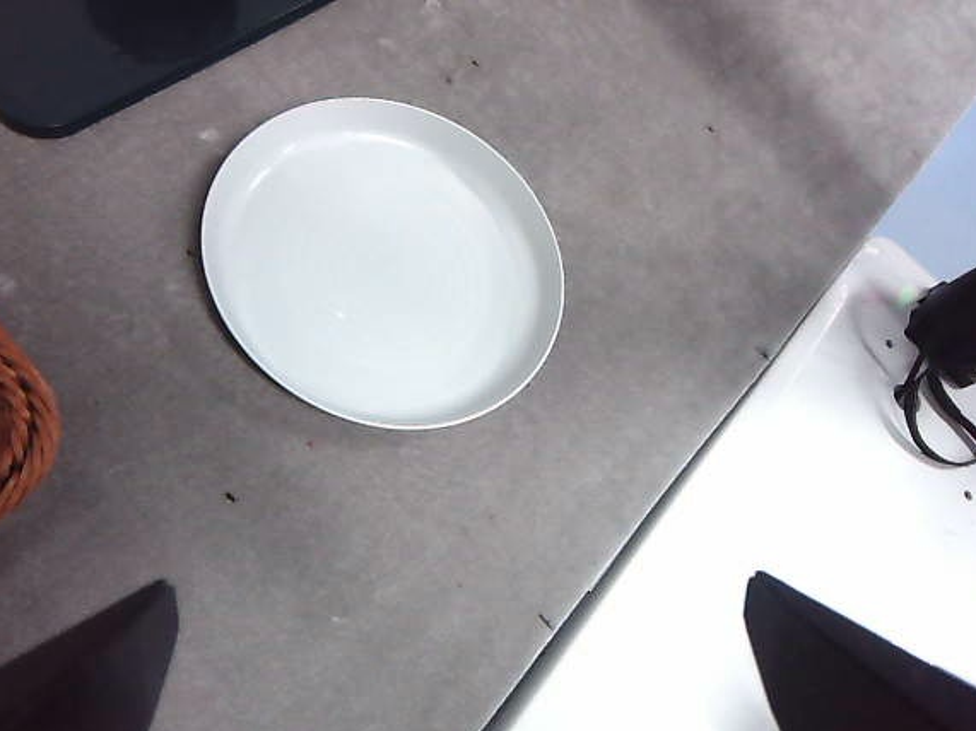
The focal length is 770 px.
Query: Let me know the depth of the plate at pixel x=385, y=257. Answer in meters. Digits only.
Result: 0.409
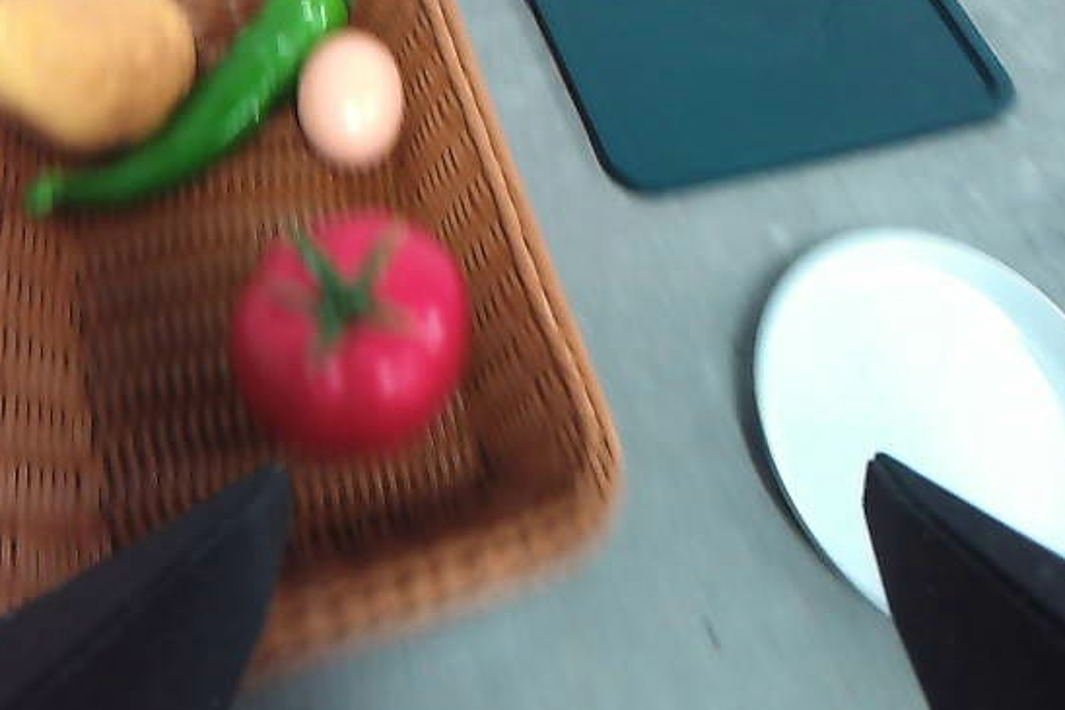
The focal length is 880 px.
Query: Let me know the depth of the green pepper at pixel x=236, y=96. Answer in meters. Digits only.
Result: 0.361
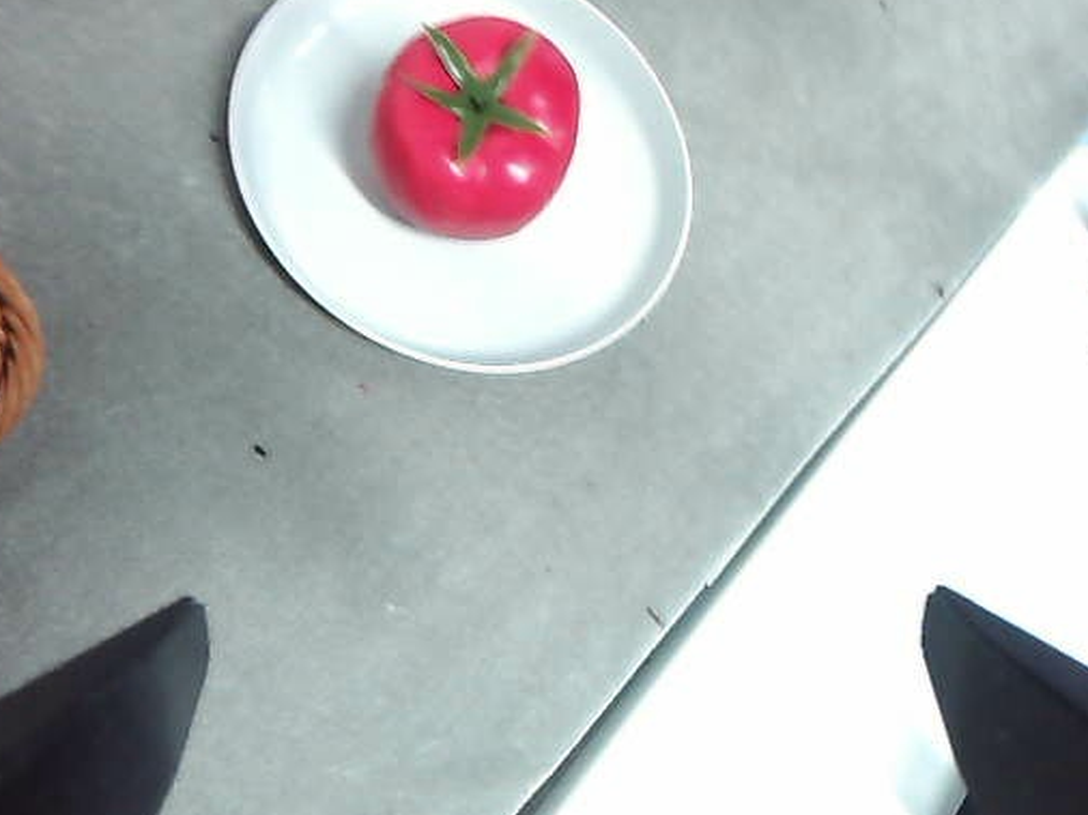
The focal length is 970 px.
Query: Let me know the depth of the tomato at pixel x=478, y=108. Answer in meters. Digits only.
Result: 0.339
